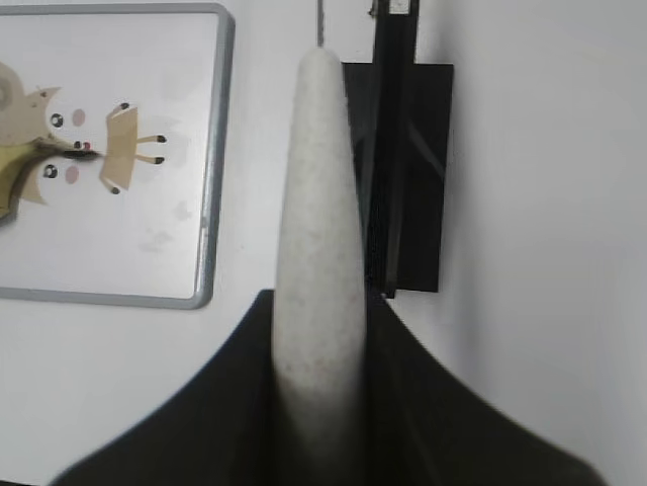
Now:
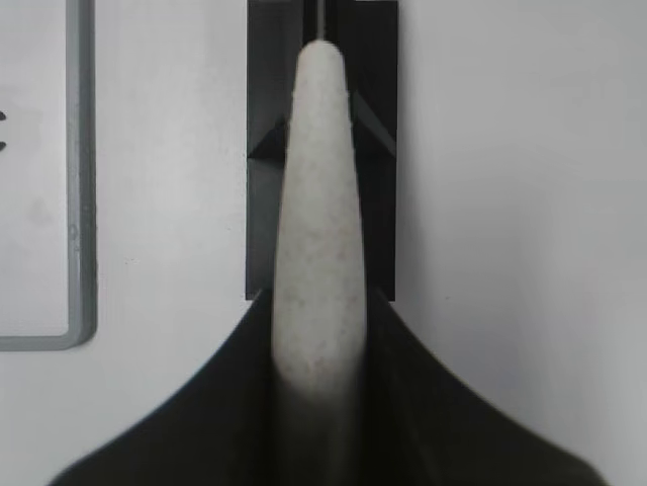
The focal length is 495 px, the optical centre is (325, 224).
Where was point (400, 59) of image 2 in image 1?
[453, 106]
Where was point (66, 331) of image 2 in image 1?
[191, 296]
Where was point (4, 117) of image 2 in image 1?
[164, 140]
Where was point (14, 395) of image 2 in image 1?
[149, 343]
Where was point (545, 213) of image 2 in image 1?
[568, 230]
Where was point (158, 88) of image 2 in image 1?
[271, 124]
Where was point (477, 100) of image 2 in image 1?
[513, 139]
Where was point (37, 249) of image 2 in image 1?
[178, 235]
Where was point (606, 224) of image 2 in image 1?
[621, 242]
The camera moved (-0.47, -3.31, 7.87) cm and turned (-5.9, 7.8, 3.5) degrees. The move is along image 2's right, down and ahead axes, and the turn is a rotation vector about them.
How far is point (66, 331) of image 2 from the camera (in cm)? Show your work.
Match in image 1: (191, 296)
Lens distortion: small
Corrected for the turn = (191, 296) rotated by (5.9, -7.8, -3.5) degrees = (121, 257)
Disparity in y = 257 − 331 = -74 px
Pixels from centre = 257 − 224 = 33 px
Depth = (focal length × move down − pixels from centre × move ahead) ÷ disparity = (495 × (-3.31) − 33 × 7.87) ÷ (-74) = (-1638.45 − 259.71) ÷ (-74) = -1898.16 ÷ (-74) = 25.7 cm
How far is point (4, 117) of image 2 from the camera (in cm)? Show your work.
Match in image 1: (164, 140)
Lens distortion: small
Corrected for the turn = (164, 140) rotated by (5.9, -7.8, -3.5) degrees = (74, 93)
Disparity in x = 74 − 4 = 70 px
Pixels from centre = 74 − 325 = -251 px
Depth = (focal length × move right − pixels from centre × move ahead) ÷ disparity = (495 × (-0.47) − (-251) × 7.87) ÷ 70 = (-232.65 − (-1975.37)) ÷ 70 = 1742.72 ÷ 70 = 24.9 cm
